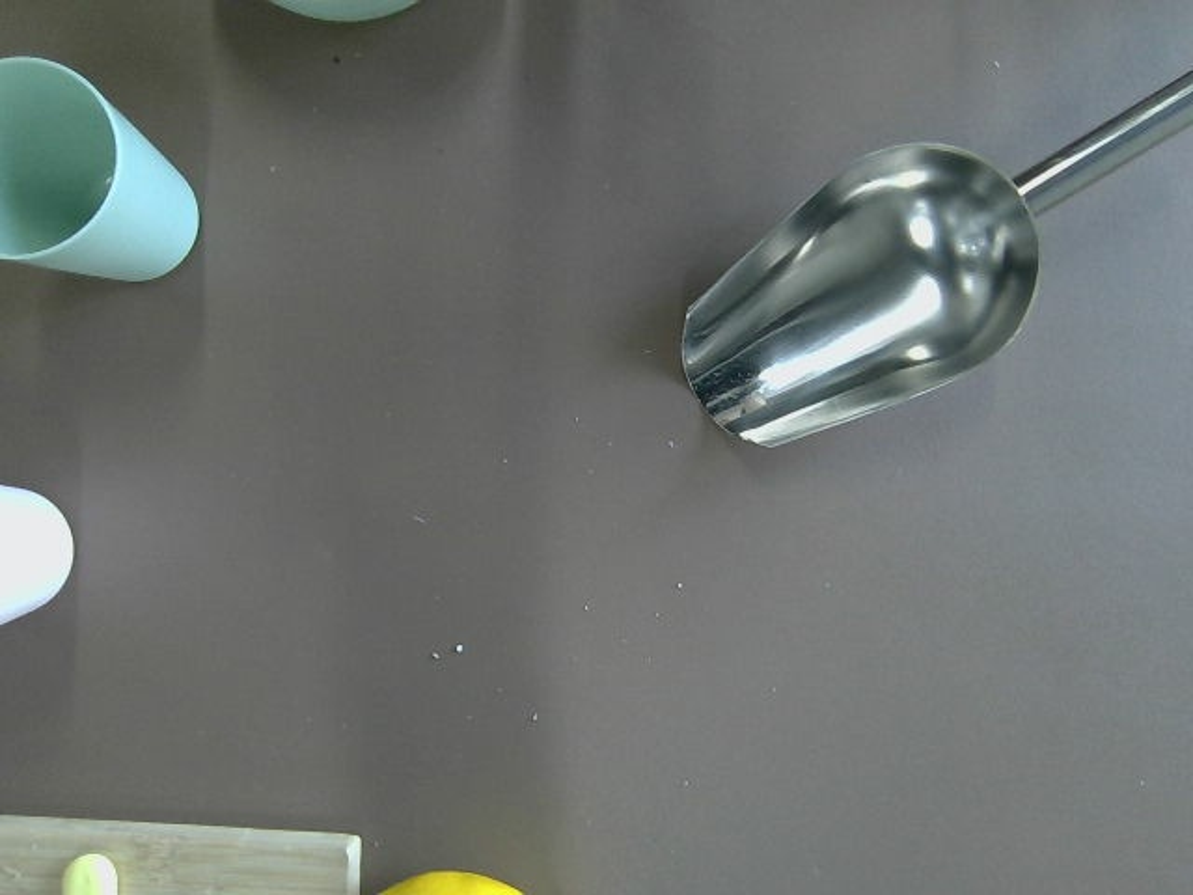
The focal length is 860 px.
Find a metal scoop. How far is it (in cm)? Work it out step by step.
Position in the image: (867, 288)
Opposite edges: (881, 152), (1017, 333)
Size in the image = sqrt((1017 - 881)^2 + (333 - 152)^2) = 226 px
True size: about 9.1 cm
Depth = focal length * true size / size in the image = 860 * 9.1 / 226 = 34.6 cm
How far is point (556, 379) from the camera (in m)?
0.391
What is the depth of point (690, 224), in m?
0.392
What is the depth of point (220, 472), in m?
0.393
